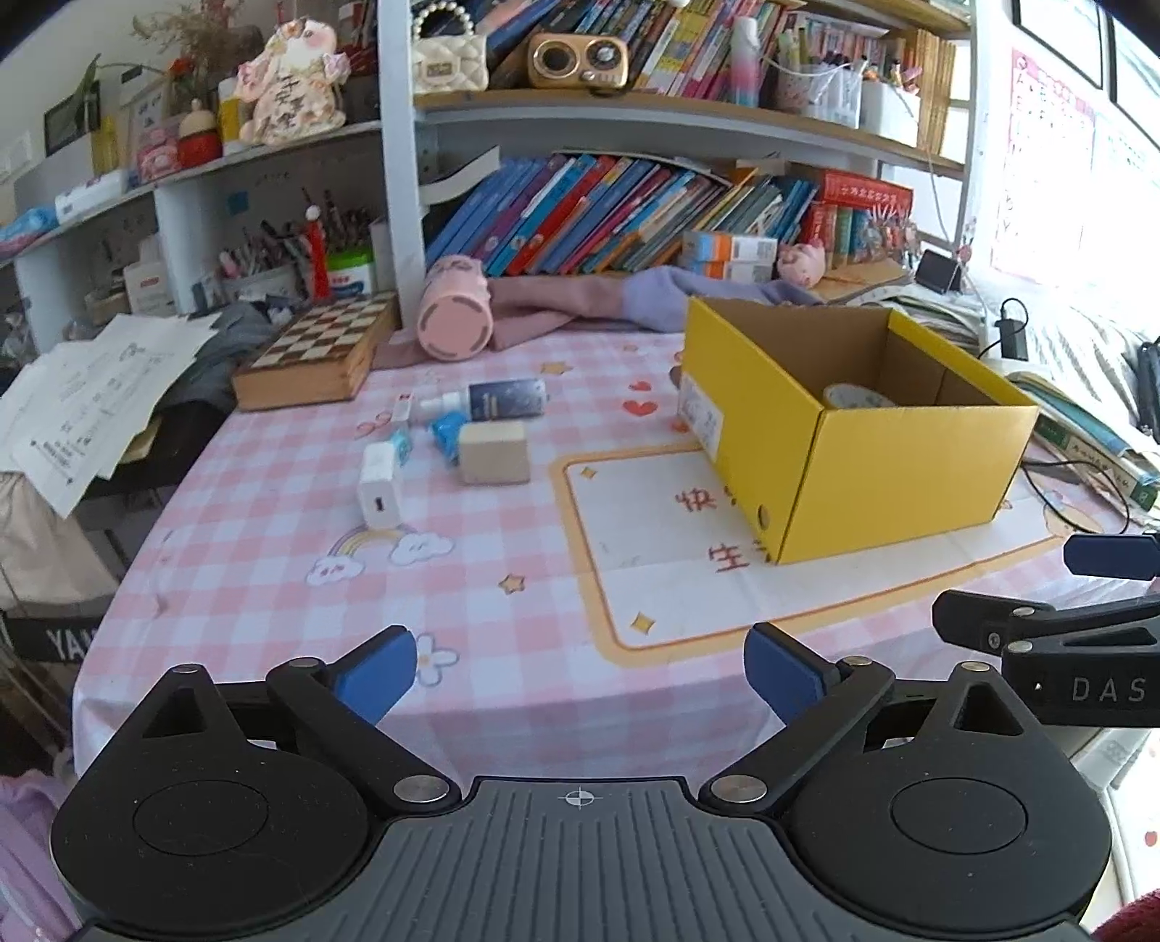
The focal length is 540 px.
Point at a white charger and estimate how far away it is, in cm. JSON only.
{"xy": [379, 495], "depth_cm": 35.9}
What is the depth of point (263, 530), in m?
0.37
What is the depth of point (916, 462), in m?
0.32
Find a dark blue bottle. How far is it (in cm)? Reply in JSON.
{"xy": [507, 399], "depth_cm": 48.7}
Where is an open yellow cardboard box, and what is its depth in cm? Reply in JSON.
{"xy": [900, 475], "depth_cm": 31.8}
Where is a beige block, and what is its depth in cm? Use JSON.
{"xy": [493, 452], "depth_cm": 40.4}
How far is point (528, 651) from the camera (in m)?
0.30
